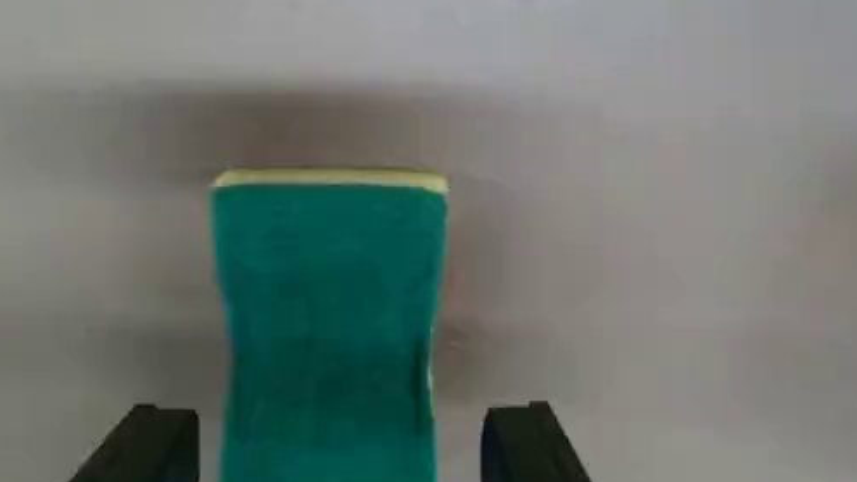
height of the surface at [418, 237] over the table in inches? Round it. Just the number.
1

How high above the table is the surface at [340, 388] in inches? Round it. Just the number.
1

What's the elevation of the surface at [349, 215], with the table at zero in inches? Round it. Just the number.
1

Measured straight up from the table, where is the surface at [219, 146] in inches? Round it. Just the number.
0

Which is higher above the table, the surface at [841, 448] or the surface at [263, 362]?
surface at [263, 362]

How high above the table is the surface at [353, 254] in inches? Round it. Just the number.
1

